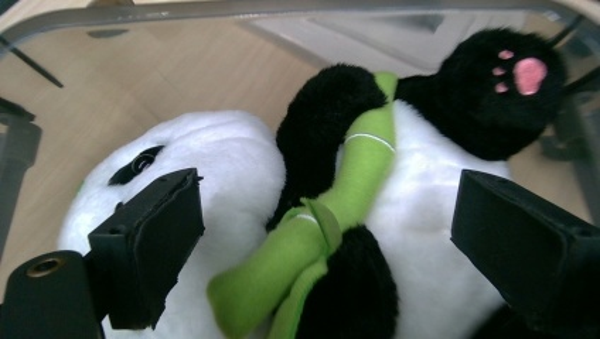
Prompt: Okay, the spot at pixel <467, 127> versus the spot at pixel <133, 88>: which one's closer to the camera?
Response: Looks like the spot at pixel <467, 127>.

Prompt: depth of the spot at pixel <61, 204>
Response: Maybe 22.7 centimetres.

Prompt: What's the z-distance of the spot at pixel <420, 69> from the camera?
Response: Roughly 25.3 centimetres.

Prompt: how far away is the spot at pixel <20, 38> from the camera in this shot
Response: The spot at pixel <20, 38> sits about 11.5 centimetres away.

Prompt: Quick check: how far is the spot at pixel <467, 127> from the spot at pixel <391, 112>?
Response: Best guess: 2.9 centimetres.

